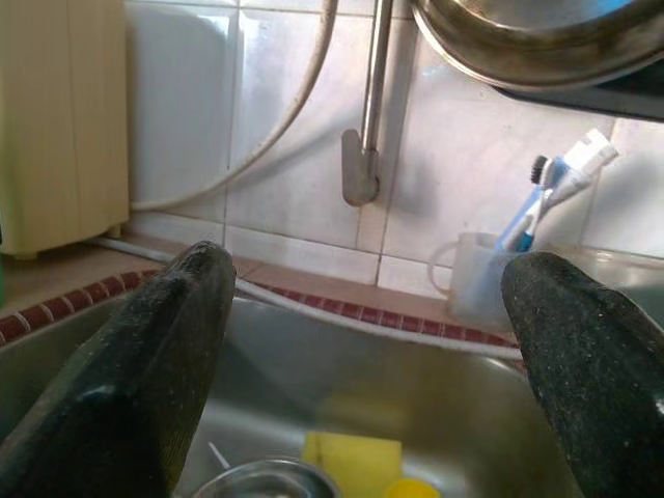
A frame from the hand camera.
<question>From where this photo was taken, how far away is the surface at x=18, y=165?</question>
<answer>Looks like 0.333 meters.</answer>
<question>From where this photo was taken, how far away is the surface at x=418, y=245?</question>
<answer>Looks like 0.439 meters.</answer>
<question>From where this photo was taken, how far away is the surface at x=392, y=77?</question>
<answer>Looks like 0.409 meters.</answer>
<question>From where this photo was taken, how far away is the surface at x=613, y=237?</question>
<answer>Looks like 0.392 meters.</answer>
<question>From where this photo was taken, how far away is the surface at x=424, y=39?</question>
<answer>Looks like 0.394 meters.</answer>
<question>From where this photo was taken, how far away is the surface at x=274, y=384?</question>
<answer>Looks like 0.415 meters.</answer>
